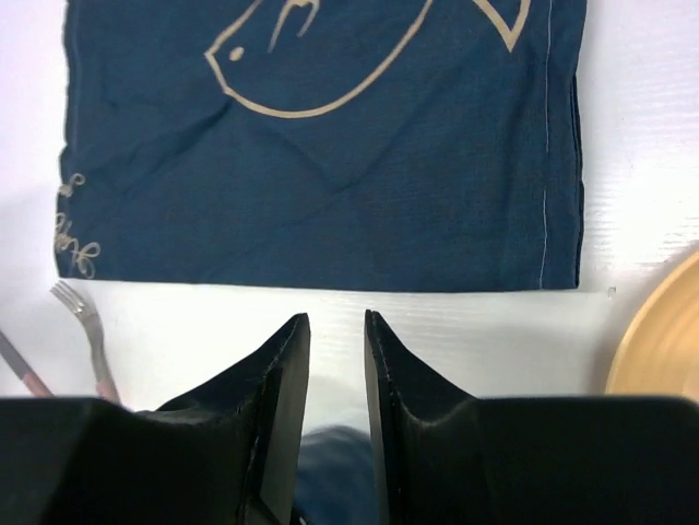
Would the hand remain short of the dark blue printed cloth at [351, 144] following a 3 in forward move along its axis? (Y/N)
Y
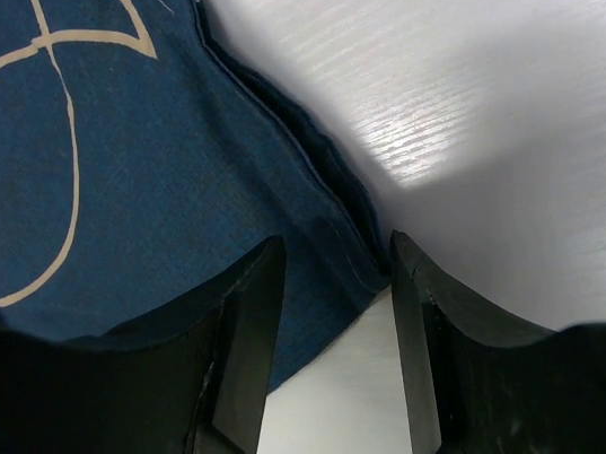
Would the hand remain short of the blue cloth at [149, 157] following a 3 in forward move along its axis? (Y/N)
N
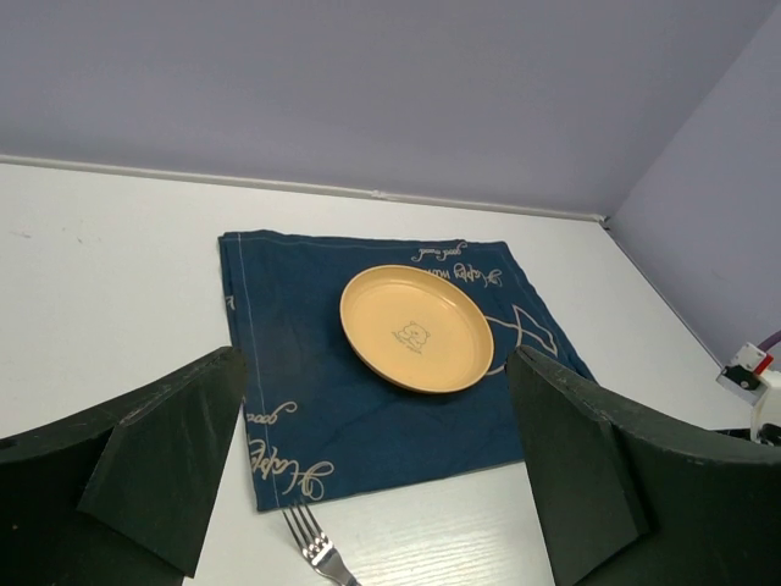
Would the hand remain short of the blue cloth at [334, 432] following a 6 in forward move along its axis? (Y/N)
N
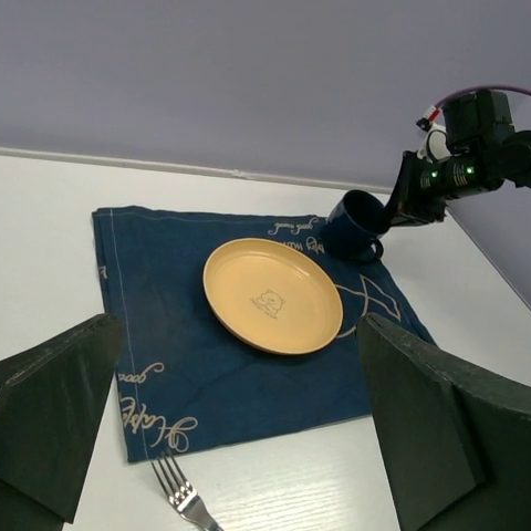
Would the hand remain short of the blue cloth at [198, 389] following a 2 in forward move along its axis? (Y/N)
Y
